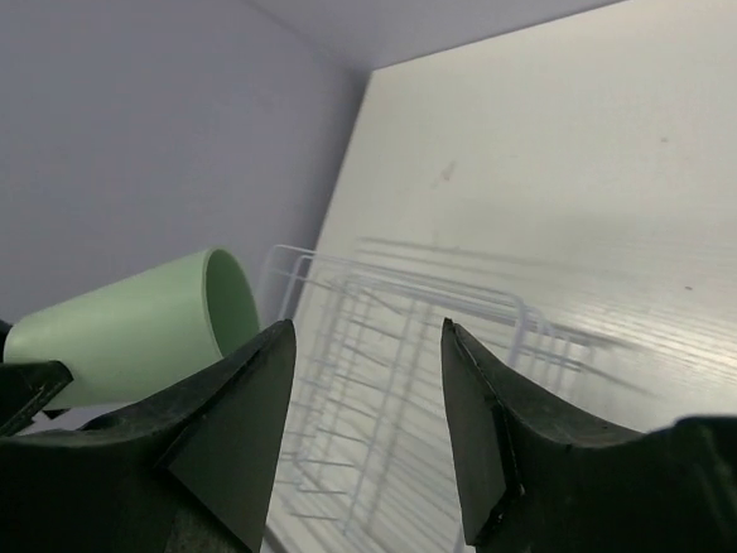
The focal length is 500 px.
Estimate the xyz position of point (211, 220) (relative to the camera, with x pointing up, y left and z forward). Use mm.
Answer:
(82, 230, 731)

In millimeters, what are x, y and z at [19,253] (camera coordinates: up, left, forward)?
(28, 422, 605)

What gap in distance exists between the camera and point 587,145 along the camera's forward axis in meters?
0.452

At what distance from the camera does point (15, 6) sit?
1.866 feet

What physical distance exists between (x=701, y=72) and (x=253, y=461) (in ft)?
1.491

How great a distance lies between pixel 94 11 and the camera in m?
0.611

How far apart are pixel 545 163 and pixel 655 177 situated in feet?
0.368

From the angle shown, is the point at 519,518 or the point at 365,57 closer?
the point at 519,518

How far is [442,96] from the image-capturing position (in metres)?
0.639

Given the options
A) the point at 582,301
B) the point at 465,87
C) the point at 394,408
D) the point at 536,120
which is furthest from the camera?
the point at 465,87

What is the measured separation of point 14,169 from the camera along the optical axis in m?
0.590

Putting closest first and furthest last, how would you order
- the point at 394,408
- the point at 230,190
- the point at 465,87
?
the point at 394,408
the point at 465,87
the point at 230,190

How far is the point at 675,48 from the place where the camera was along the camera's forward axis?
408 mm

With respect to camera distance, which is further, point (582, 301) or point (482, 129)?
point (482, 129)

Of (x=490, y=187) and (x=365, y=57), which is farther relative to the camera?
(x=365, y=57)

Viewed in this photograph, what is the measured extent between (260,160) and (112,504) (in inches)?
29.38

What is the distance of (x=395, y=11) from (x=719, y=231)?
17.96 inches

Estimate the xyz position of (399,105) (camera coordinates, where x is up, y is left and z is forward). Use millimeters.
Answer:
(247, -45, 712)

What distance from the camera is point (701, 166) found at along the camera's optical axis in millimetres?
370

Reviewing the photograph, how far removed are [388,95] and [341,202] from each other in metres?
0.176

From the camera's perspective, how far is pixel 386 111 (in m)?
0.732

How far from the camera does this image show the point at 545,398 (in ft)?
0.289

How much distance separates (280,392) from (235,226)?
656 millimetres
